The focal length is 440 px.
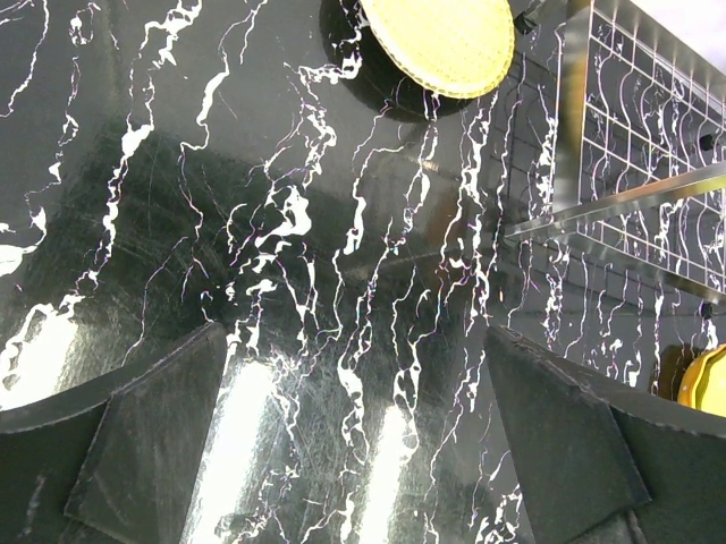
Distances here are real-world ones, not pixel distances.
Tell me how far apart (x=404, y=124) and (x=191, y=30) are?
0.19 m

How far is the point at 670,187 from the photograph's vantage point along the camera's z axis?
301 millimetres

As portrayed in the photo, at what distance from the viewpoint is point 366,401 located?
1.193 ft

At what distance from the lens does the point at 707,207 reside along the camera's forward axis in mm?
635

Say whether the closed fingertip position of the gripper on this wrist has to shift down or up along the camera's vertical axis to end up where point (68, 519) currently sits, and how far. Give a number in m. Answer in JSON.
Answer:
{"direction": "down", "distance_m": 0.019}

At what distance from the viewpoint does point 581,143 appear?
39.9 cm

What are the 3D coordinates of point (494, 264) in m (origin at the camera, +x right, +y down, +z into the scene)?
(0.129, -0.012, 0.441)

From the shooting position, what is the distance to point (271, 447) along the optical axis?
32.6cm

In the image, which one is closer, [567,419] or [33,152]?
[567,419]

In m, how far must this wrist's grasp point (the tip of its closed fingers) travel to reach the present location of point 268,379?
0.20

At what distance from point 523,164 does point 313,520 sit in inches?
15.66

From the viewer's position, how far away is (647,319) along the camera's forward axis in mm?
544

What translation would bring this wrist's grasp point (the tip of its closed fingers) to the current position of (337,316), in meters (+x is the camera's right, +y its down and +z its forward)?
(-0.020, 0.014, 0.211)

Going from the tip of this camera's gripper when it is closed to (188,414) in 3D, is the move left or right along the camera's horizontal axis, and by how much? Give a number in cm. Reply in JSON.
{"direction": "left", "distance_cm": 4.3}

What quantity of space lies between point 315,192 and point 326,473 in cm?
22.3

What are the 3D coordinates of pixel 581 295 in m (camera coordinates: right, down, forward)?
(0.243, 0.021, 0.494)

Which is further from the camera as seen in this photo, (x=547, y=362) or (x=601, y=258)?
(x=601, y=258)

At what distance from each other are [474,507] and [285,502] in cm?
18.1

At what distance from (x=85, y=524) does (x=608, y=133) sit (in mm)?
631

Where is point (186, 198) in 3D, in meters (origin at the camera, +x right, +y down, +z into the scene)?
(-0.128, -0.056, 0.318)

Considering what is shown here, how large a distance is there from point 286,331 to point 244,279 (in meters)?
0.05

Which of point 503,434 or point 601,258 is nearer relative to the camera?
point 503,434

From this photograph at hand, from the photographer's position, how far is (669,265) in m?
0.58

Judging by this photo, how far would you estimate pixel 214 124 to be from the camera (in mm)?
332

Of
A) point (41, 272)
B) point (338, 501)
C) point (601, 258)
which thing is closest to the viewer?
point (41, 272)

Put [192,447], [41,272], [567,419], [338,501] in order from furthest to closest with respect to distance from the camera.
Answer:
[338,501] → [41,272] → [192,447] → [567,419]

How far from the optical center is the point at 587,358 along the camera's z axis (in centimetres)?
48.8
